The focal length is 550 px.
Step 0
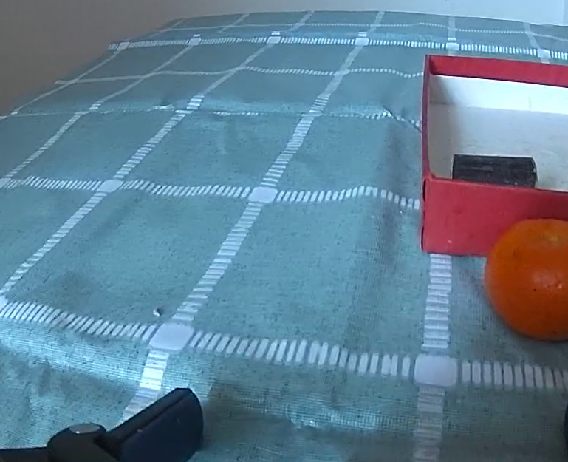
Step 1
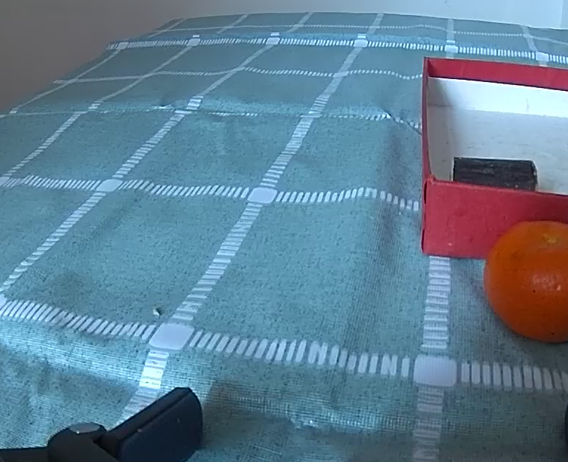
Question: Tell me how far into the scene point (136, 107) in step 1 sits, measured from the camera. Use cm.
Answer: about 39.2 centimeters

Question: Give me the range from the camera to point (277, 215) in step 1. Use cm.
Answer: about 25.1 centimeters

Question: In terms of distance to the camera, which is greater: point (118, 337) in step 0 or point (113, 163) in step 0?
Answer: point (113, 163) in step 0

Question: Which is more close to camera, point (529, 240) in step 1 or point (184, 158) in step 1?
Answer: point (529, 240) in step 1

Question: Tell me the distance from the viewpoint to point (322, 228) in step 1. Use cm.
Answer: about 23.7 centimeters

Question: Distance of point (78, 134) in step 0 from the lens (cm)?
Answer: about 36.1 centimeters

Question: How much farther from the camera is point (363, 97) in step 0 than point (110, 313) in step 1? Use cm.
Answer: 17.5 centimeters

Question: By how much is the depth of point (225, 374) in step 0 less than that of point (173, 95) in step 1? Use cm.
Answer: 23.8 centimeters

